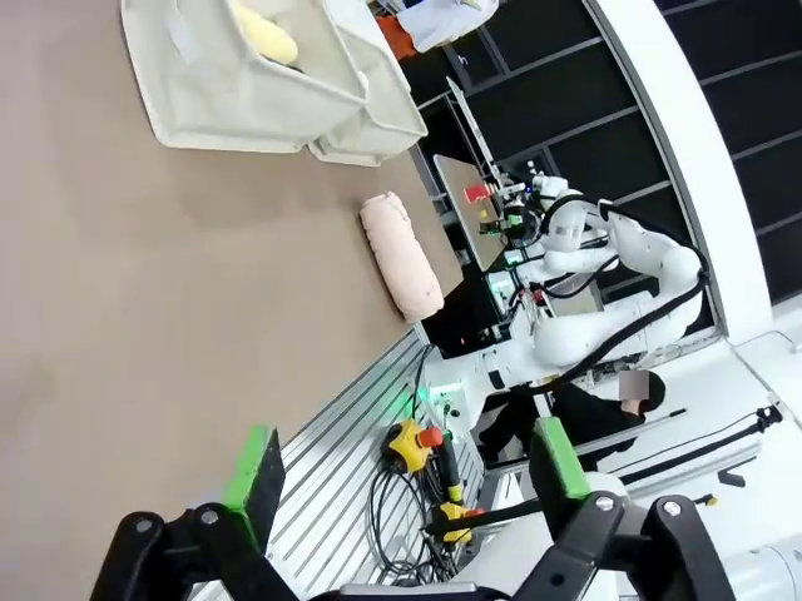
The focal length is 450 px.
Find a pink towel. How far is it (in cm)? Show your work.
Location: (401, 257)
Opposite edges: (373, 198), (427, 316)
Size in pixels = √((427 − 373)² + (316 − 198)²) = 130 px
True size ≈ 21.0 cm
Depth = focal length × true size ÷ size in pixels = 450 × 21.0 ÷ 130 = 72.7 cm
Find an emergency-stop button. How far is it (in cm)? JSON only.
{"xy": [416, 438], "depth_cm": 83.1}
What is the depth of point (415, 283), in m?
0.72
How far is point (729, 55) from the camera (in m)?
3.32
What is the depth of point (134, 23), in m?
0.36
